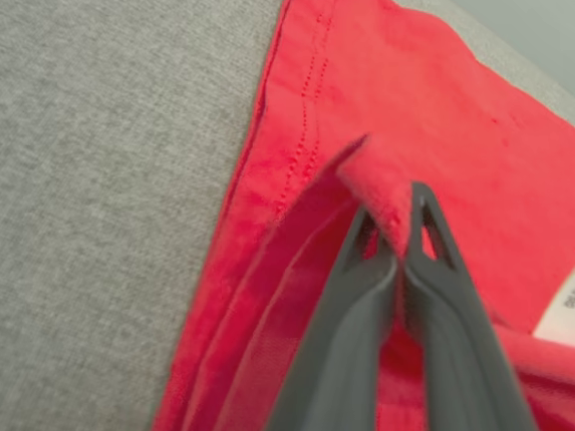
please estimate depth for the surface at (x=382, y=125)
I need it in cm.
16 centimetres

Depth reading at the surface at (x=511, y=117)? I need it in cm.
21 centimetres

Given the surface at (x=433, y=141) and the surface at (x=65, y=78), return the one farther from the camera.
The surface at (x=433, y=141)

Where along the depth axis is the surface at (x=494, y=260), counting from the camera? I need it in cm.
16 centimetres

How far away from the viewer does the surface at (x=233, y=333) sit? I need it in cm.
10 centimetres

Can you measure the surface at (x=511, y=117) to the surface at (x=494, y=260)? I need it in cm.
8 centimetres

